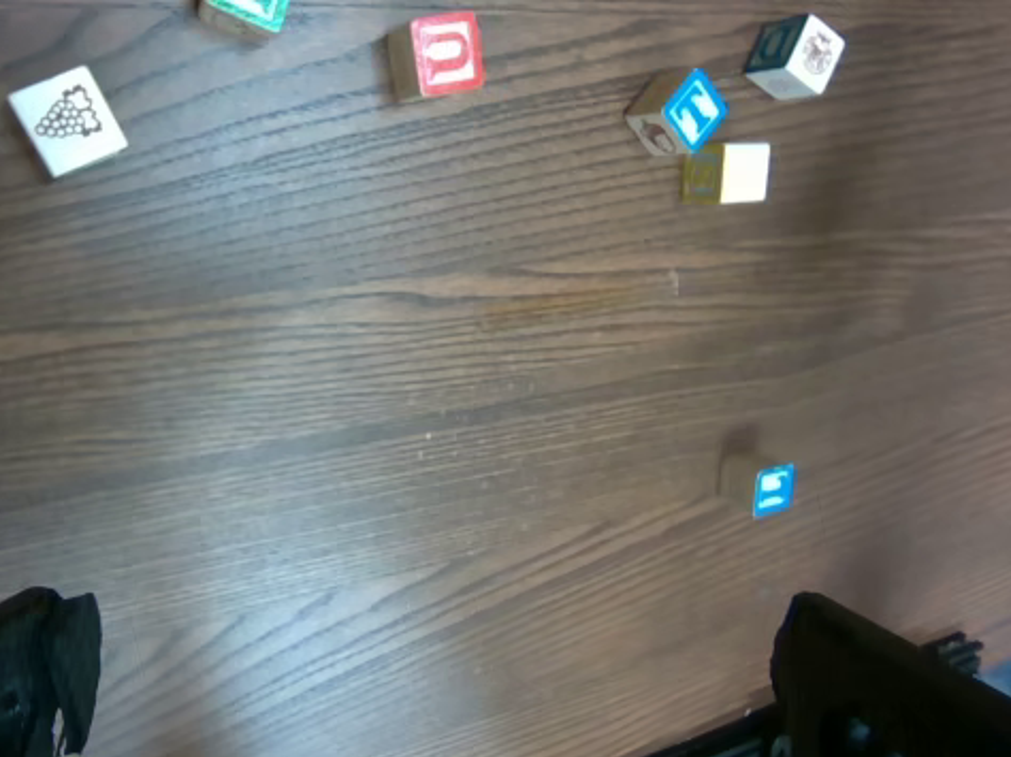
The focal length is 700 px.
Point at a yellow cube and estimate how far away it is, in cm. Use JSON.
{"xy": [726, 180], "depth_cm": 35.9}
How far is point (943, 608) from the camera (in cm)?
60.0
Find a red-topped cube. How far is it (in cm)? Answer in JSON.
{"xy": [436, 45], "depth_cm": 28.9}
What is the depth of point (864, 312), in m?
0.47
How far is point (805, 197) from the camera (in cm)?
42.1
